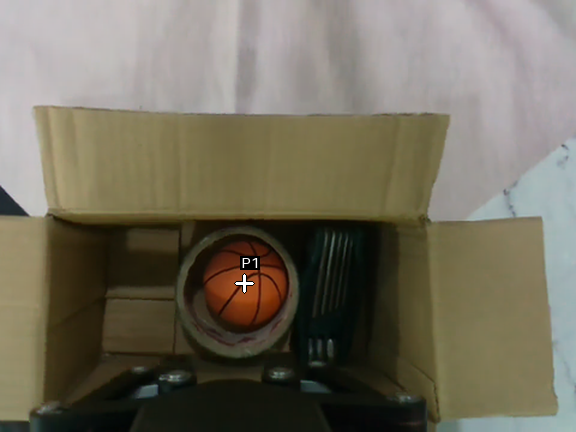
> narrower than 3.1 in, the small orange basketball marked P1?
yes
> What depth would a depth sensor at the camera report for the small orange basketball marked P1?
14.4 in
